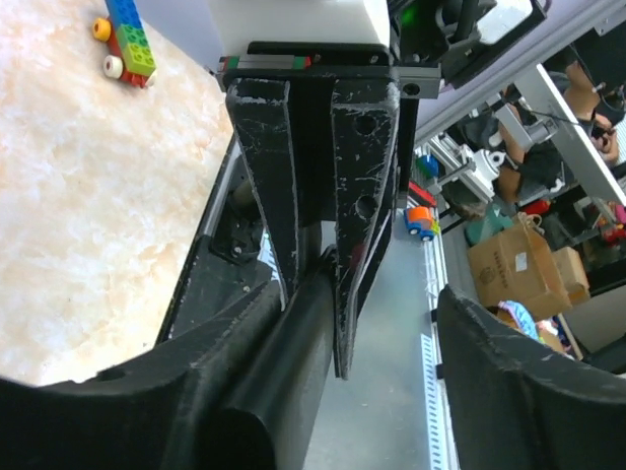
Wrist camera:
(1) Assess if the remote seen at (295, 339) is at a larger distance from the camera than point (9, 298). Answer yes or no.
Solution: no
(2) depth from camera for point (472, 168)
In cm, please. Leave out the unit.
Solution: 131.8
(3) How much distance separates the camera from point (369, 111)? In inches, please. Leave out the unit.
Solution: 5.5
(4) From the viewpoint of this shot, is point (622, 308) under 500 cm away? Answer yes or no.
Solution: yes
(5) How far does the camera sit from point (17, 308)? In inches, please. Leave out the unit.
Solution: 16.3
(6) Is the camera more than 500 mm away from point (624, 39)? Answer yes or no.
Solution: yes
